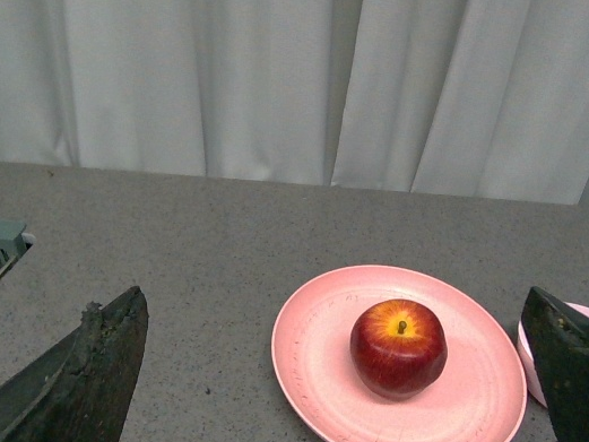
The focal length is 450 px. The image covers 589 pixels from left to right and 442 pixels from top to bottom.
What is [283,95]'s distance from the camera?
644mm

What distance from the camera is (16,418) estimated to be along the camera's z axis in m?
0.06

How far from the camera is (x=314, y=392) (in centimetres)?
39.8

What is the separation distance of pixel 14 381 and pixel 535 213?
75.1 cm

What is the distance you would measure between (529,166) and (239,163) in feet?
1.48

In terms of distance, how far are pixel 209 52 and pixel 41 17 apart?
0.791ft

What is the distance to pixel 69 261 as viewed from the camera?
21.28 inches

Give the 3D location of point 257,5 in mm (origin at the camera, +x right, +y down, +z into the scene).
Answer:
(-49, -281, 584)

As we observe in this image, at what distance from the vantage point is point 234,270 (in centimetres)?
54.1

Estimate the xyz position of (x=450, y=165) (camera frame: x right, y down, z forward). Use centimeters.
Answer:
(23.8, -8.4, 69.0)

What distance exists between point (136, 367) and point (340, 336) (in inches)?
15.01

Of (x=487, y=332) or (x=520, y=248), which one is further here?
(x=520, y=248)

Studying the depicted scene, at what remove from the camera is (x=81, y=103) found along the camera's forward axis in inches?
26.60

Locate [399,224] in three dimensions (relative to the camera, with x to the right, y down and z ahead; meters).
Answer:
(0.150, 0.005, 0.646)

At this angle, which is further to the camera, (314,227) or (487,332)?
(314,227)

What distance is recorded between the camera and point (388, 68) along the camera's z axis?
1.995 feet

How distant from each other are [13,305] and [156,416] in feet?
0.73

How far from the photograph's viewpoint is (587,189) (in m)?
0.72

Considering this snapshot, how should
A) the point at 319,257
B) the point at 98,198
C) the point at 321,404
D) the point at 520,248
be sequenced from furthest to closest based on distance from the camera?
the point at 98,198, the point at 520,248, the point at 319,257, the point at 321,404

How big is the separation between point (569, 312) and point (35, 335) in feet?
1.59

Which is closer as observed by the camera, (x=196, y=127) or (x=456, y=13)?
(x=456, y=13)

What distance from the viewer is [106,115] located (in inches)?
26.95

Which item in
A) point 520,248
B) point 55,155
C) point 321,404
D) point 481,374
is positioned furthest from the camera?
point 55,155
